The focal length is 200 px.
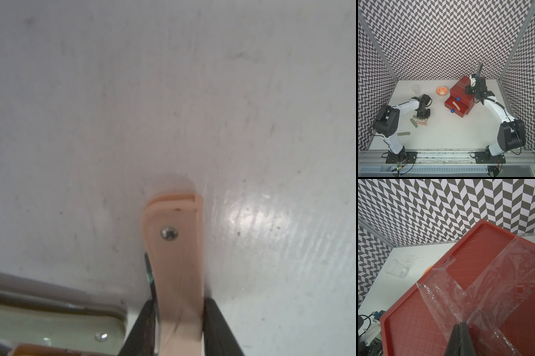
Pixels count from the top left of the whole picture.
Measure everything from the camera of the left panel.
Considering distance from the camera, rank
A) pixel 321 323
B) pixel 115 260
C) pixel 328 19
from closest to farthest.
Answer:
pixel 328 19, pixel 115 260, pixel 321 323

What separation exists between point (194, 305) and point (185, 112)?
67 mm

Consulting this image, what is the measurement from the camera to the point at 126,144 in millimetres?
61

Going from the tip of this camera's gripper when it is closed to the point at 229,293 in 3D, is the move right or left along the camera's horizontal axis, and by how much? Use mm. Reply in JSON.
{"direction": "right", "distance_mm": 29}

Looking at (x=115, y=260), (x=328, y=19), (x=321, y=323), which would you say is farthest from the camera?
(x=321, y=323)

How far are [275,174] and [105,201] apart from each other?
0.188ft

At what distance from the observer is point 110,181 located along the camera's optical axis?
0.211ft

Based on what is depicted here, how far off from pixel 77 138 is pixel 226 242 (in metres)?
0.062

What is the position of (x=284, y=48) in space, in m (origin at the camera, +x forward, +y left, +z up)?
(0.055, -0.027, 0.031)

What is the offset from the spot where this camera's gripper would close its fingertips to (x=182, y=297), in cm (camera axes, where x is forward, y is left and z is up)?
(-1.7, -0.9, 1.1)

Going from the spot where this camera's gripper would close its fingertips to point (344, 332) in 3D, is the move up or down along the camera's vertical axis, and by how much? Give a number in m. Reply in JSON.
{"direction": "down", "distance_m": 0.020}

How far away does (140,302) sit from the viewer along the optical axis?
8.5 cm

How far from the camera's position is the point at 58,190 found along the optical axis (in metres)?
0.064

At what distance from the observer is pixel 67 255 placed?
0.241ft

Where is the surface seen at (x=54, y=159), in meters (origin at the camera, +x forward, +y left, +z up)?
(0.061, 0.039, 0.005)

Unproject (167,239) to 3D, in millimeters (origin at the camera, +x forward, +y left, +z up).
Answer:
(67, 4, -20)

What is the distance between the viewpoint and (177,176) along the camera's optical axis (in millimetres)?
65

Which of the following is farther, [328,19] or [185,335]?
[185,335]

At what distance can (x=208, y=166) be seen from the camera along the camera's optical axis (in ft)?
0.212

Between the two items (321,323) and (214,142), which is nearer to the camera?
(214,142)

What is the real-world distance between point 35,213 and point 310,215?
0.098 metres

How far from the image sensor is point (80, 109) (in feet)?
0.184

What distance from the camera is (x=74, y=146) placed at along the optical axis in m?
0.060

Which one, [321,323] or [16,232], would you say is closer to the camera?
[16,232]

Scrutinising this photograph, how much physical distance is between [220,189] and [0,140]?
2.77 inches

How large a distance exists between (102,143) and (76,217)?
0.028 m

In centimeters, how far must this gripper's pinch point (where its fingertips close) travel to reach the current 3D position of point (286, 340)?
6.7
